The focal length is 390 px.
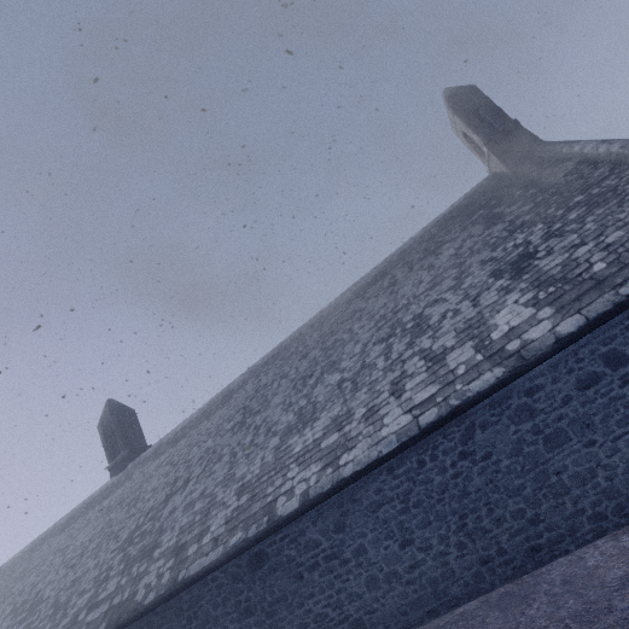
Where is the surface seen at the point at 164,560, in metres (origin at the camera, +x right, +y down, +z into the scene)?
(-4.03, 6.72, 10.77)

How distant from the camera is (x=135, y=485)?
1783cm

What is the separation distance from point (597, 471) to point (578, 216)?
18.3 ft

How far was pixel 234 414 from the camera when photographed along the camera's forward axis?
15118 millimetres

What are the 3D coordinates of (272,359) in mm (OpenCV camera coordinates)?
(-1759, 1945, 16807)

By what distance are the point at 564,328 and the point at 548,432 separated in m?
1.85

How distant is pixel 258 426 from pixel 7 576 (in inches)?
777

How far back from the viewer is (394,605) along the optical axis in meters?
7.30

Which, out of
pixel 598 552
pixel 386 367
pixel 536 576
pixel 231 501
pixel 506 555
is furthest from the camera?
pixel 231 501

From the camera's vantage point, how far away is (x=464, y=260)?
35.4 ft

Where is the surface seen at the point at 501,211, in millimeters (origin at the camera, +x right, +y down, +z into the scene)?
(5625, -3055, 11231)

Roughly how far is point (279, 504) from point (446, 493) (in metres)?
3.84

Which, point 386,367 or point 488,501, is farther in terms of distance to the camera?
point 386,367

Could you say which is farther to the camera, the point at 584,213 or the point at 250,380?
the point at 250,380

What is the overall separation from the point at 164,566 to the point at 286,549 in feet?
13.9

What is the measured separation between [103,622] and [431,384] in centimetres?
1095

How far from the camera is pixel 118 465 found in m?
20.4

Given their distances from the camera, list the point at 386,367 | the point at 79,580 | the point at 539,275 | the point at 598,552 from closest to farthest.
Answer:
the point at 598,552 → the point at 539,275 → the point at 386,367 → the point at 79,580

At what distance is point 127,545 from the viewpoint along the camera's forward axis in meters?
13.3

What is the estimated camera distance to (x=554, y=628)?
4.68m

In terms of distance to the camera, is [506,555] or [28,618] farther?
[28,618]

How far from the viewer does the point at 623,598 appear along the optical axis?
4.41m

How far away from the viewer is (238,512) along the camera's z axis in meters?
9.88
